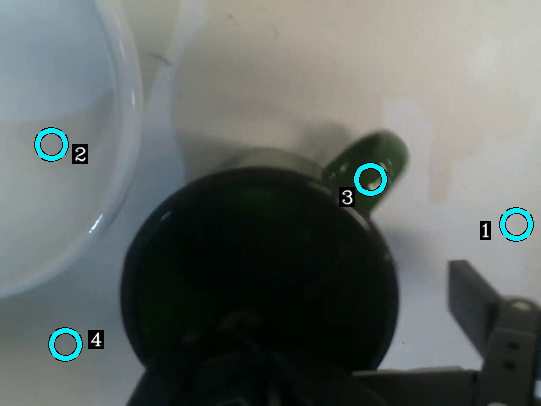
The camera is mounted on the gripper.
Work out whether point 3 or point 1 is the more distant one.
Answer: Point 1
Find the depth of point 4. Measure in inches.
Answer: 10.0 in
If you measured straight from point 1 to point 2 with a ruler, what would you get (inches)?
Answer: 8.2 in
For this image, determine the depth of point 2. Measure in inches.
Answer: 8.7 in
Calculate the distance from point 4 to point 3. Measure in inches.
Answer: 6.8 in
